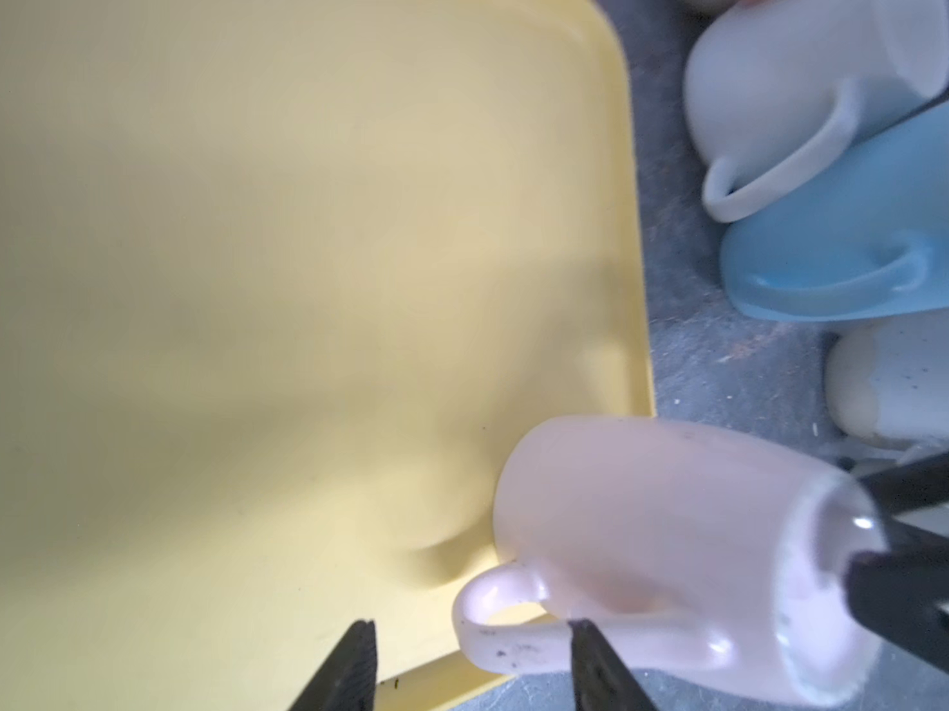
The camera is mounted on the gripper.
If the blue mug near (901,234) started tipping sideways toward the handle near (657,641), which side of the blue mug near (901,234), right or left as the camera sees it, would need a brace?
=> left
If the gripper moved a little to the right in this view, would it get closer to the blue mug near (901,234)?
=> yes
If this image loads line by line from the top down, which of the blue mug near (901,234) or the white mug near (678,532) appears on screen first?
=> the blue mug
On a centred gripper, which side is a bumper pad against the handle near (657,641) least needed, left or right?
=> left
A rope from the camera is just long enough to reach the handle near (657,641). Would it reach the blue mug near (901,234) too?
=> no
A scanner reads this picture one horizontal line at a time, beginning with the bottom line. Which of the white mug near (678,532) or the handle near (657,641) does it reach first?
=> the handle
